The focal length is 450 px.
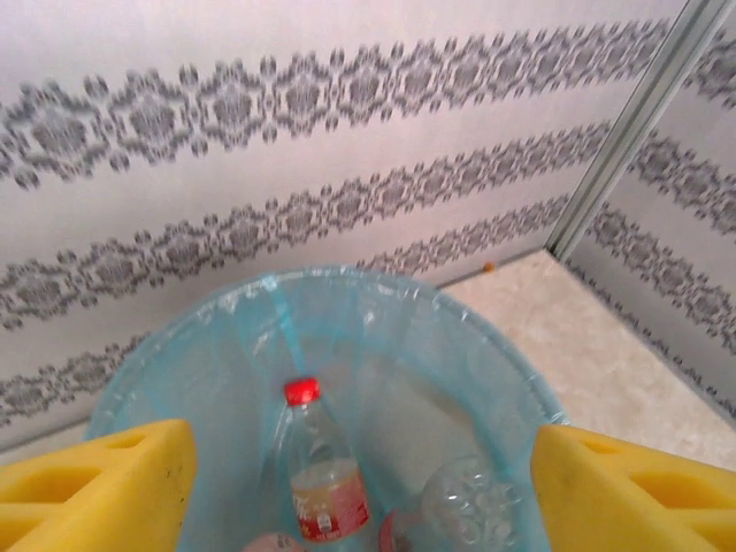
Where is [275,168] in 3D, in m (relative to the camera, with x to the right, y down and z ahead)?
(-0.077, -0.101, 0.412)

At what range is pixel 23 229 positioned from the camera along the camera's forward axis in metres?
0.33

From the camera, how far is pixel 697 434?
1.945ft

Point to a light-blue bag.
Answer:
(380,334)

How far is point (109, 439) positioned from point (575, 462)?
82mm

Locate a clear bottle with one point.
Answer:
[470, 506]

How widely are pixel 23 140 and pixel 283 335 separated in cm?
21.3

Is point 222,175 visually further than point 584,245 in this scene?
No

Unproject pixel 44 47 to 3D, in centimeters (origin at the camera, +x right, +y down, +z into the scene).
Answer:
(-18.7, -13.7, 26.4)

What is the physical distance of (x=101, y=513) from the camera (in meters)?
0.06

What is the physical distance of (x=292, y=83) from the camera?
0.36m

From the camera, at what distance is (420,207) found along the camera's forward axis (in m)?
0.57

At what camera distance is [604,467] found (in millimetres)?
71

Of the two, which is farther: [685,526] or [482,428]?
[482,428]

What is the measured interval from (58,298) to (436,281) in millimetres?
513

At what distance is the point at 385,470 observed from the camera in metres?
0.40

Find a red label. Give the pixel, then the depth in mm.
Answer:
[331,508], 362 mm

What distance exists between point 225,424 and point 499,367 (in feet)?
0.67

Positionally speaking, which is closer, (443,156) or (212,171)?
(212,171)

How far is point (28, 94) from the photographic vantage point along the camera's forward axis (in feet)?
0.91
